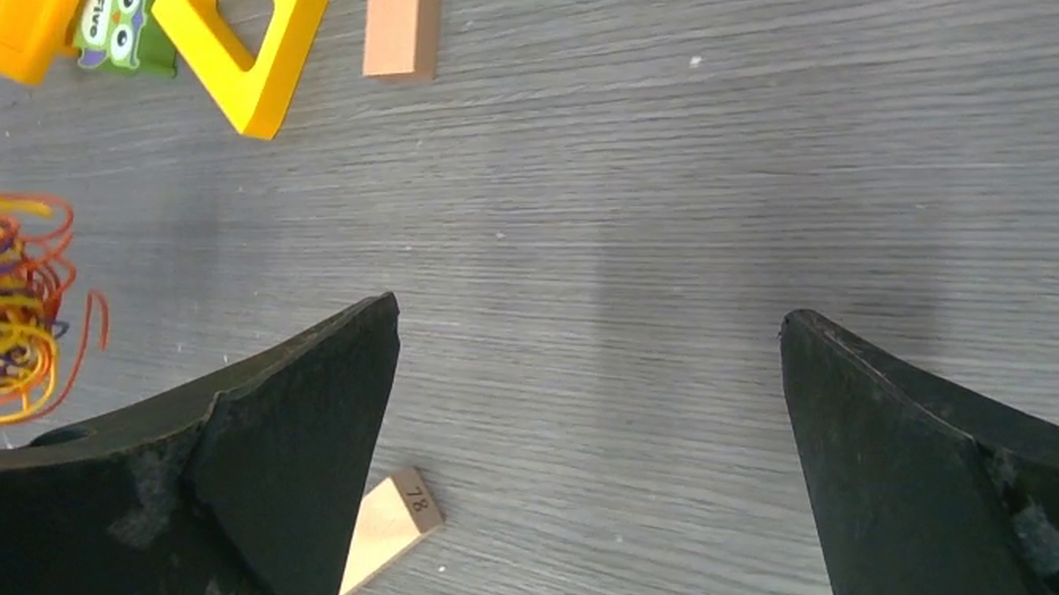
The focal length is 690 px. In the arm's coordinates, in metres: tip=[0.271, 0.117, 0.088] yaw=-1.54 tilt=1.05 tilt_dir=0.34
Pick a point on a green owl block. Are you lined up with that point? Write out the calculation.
Green owl block: pixel (121, 38)
Where the gripper would land if it went straight down: (701, 317)
Offset right in the image ≈ -0.282 m
Offset up in the image ≈ 0.131 m
Image right, in the arm's axes = (cos(yaw), sin(yaw)) = (cos(-1.54), sin(-1.54)) = (0.031, -1.000)
Image up, in the arm's axes = (-sin(yaw), cos(yaw)) = (1.000, 0.031)
Move = offset right × image right + offset up × image up = -0.282 × (0.031, -1.000) + 0.131 × (1.000, 0.031) = (0.122, 0.286) m
New position = tip + move = (0.271, 0.117) + (0.122, 0.286) = (0.393, 0.403) m
Distance to move = √(0.122² + 0.286²) = 0.311 m
Lined up (within 0.02 m)? 0.311 ≥ 0.02, so no
